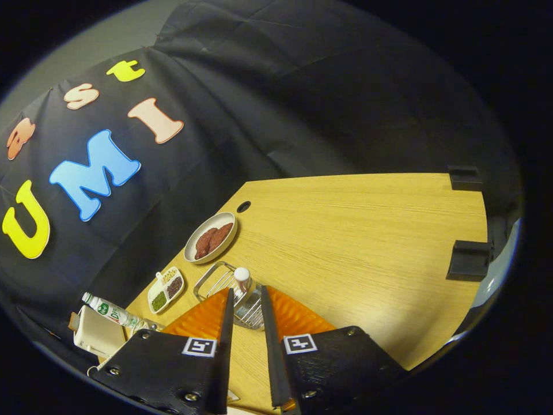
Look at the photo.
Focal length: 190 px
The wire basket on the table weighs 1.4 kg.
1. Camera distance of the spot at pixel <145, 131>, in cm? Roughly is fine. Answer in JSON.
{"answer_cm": 61}
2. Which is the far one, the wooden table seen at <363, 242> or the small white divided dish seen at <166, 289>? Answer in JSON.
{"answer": "small white divided dish"}
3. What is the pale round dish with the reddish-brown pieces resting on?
The dish is resting on the light wood-toned table.
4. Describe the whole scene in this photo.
A wide-angle view looks past a gripper with orange pads toward a light wood-toned table holding a few dishes, a wire rack or basket and a small container with a white top. Behind the table hangs a dark backdrop decorated with large colourful letters. The view is framed by the dark curved edge of the lens.
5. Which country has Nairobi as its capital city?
Nairobi is the capital city of Kenya.
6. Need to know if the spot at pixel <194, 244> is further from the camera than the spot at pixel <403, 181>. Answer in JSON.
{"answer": true}
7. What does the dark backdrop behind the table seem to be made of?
Black fabric
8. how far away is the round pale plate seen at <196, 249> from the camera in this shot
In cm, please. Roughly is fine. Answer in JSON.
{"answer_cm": 48}
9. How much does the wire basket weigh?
The wire basket weighs 1.4 kg.
